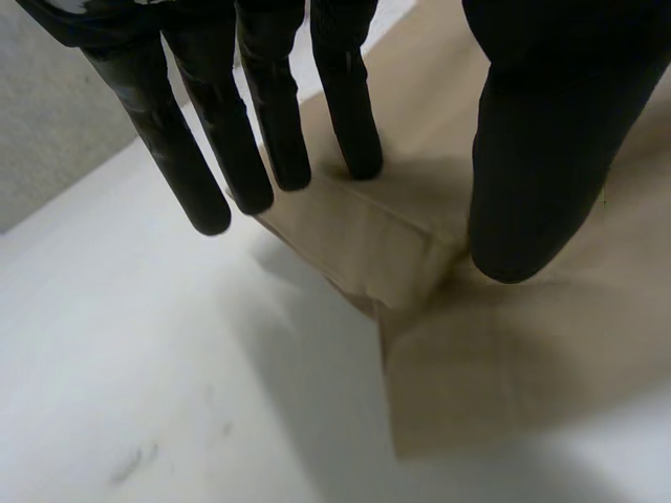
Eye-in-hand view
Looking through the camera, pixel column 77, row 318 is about 0.307 m away.
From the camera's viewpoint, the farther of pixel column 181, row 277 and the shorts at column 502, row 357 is pixel column 181, row 277.
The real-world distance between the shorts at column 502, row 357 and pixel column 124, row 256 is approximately 0.312 m.
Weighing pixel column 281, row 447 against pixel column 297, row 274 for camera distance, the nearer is pixel column 281, row 447.
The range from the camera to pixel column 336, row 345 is 0.186 m.
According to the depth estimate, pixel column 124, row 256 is 0.345 m from the camera.
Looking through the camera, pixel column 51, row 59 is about 0.557 m away.
